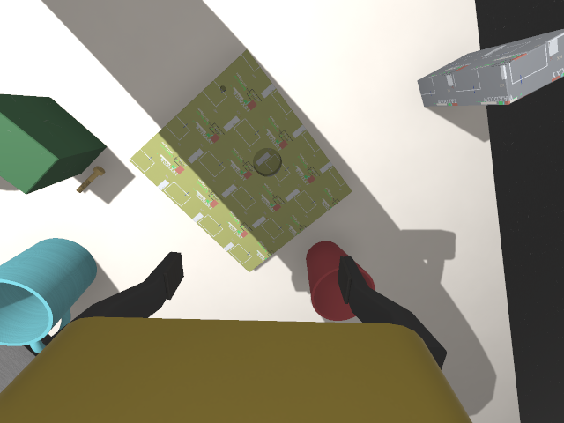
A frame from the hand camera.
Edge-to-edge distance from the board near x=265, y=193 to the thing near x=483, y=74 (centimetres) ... 13.6
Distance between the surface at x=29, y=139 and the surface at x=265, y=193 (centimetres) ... 22.5
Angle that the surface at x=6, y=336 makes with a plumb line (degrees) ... 0
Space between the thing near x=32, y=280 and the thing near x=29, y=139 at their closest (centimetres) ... 9.3
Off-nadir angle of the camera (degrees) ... 22
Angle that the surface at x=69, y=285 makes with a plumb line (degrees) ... 1
